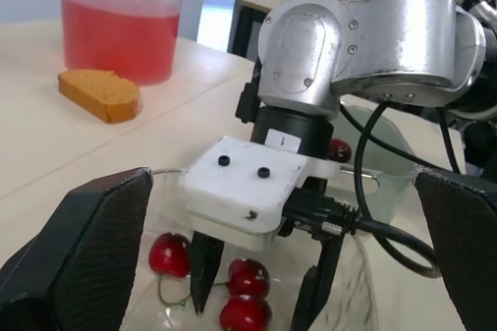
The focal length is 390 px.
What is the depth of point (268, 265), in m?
0.314
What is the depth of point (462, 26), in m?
0.216
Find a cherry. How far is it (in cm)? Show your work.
Position in the image: (245, 315)
Edge pixels: (224, 307), (266, 328)
Span in the image = √((266 − 224)² + (328 − 307)²) = 47 px
Actual span ≈ 3.0 cm
Depth = focal length × actual span ÷ span in the image = 390 × 3.0 ÷ 47 = 24.9 cm
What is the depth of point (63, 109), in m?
0.462
